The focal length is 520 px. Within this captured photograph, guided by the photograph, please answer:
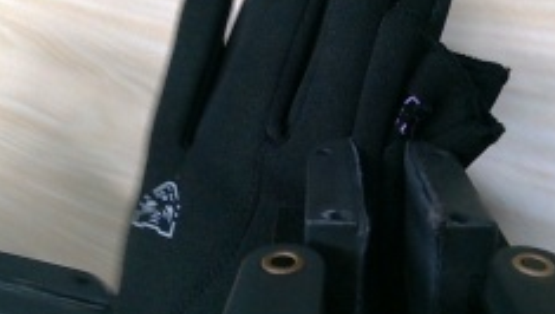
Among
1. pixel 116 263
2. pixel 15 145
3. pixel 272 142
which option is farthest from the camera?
pixel 15 145

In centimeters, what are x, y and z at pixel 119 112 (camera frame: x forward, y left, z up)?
(23.9, 7.1, 2.0)

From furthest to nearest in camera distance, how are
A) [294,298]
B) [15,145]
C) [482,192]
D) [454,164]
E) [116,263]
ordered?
[15,145] > [116,263] > [482,192] > [454,164] > [294,298]

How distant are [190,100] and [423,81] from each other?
6.5cm

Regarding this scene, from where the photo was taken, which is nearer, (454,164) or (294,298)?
(294,298)

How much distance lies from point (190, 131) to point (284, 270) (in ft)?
0.261

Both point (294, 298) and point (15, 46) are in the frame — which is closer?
point (294, 298)

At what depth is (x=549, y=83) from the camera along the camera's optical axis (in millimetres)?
157

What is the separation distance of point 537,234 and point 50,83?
0.772 ft

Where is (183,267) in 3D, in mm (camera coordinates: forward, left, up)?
(117, 21, -24)

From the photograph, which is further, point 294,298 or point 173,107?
point 173,107

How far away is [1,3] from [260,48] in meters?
0.256

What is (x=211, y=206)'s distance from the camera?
0.124 metres

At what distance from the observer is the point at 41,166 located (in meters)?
0.246

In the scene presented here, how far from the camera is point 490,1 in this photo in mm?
179

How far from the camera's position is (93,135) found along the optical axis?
0.240 m

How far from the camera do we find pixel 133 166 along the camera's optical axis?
221mm

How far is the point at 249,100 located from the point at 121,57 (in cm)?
14.2

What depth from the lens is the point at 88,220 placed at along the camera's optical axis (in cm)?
21.9

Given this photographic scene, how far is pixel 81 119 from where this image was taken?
9.74 inches

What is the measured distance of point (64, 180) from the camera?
0.236m

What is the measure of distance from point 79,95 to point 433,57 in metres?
0.193

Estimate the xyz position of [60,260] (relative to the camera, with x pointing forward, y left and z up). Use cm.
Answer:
(21.7, 8.7, -4.2)
